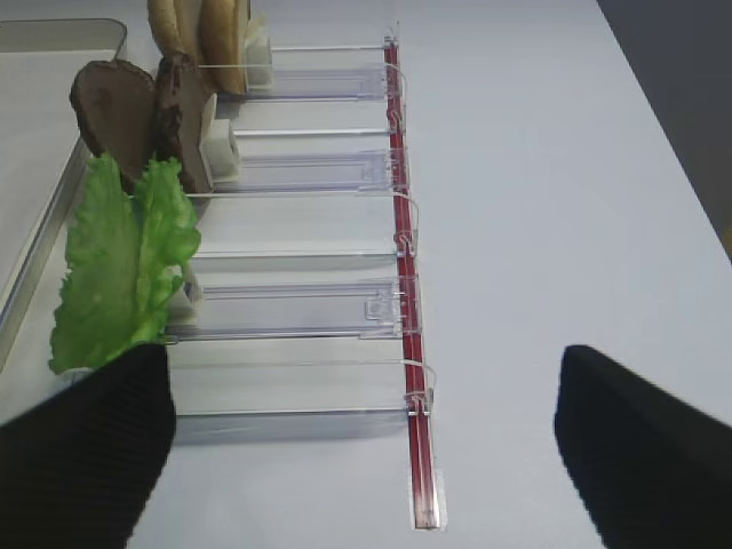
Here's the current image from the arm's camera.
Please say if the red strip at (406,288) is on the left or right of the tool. right
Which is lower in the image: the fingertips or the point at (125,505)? the point at (125,505)
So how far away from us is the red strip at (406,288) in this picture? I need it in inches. 13.4
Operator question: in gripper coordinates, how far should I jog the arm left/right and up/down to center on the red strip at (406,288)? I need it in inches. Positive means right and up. [1.0, -2.9]
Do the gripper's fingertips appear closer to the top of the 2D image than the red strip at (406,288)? no
